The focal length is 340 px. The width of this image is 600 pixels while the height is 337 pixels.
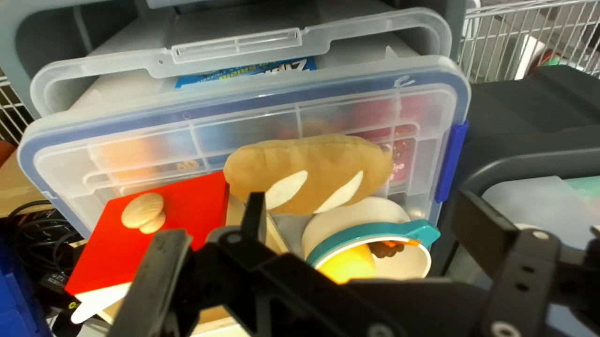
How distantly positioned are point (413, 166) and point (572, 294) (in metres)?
0.229

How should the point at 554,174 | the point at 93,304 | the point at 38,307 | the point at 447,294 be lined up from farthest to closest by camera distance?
the point at 38,307, the point at 554,174, the point at 93,304, the point at 447,294

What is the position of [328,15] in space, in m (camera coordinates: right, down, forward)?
(0.030, -0.159, 0.356)

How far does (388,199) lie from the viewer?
357mm

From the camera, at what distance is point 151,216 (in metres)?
0.247

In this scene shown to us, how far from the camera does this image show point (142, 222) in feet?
0.807

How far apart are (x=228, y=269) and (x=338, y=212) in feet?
0.755

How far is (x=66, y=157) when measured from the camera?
0.932 ft

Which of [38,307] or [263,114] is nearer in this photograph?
[263,114]

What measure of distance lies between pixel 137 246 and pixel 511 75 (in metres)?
1.149

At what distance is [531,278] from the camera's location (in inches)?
3.23

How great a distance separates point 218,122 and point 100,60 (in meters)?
0.125

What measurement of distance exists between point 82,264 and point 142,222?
0.200 feet

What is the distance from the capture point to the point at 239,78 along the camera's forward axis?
28.8 cm

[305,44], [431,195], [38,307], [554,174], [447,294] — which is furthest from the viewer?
[38,307]

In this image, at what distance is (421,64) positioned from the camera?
0.898ft

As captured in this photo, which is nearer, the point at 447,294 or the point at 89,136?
the point at 447,294

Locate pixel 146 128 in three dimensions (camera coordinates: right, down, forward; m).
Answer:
(-0.123, -0.033, 0.277)

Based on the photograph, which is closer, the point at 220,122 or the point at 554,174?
the point at 220,122

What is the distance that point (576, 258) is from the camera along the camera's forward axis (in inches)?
4.12

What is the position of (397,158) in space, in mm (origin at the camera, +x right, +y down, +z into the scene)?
(92, -9, 322)

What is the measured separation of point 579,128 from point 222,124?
0.450 m

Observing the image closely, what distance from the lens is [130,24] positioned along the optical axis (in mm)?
460
